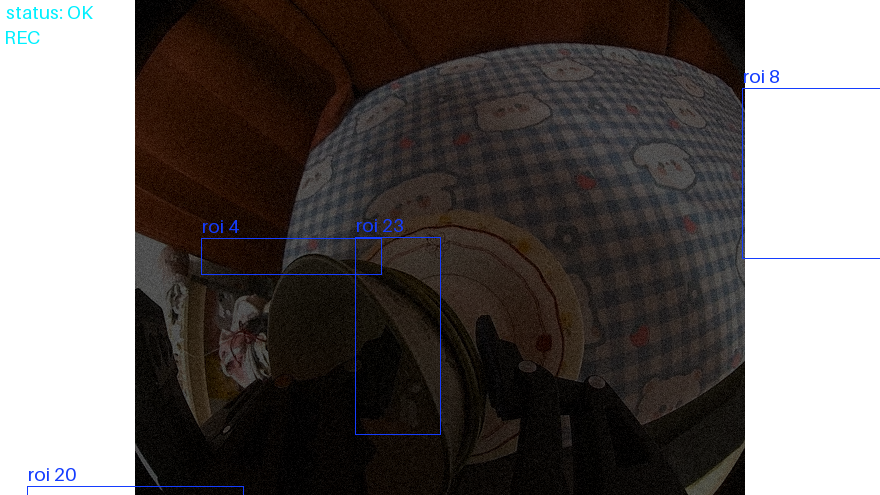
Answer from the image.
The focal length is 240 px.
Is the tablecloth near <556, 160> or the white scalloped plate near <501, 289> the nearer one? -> the white scalloped plate
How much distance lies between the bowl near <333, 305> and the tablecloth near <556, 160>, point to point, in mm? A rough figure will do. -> 249 mm
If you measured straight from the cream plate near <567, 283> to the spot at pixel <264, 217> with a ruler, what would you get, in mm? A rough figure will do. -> 807 mm
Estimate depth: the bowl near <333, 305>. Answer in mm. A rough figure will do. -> 124 mm
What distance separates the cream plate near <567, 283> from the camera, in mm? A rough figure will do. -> 146 mm
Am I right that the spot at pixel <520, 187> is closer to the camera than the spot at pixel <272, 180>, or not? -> yes
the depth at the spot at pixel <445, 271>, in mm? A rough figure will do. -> 187 mm
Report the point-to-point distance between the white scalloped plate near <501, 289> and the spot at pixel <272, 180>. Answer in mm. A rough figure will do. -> 624 mm
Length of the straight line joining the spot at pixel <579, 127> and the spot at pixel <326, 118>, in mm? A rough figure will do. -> 431 mm
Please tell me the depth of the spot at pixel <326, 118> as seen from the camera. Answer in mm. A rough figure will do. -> 375 mm
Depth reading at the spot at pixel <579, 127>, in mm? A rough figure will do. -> 228 mm
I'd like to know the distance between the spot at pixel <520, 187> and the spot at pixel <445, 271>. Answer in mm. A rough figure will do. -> 119 mm
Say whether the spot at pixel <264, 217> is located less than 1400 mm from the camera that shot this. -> yes
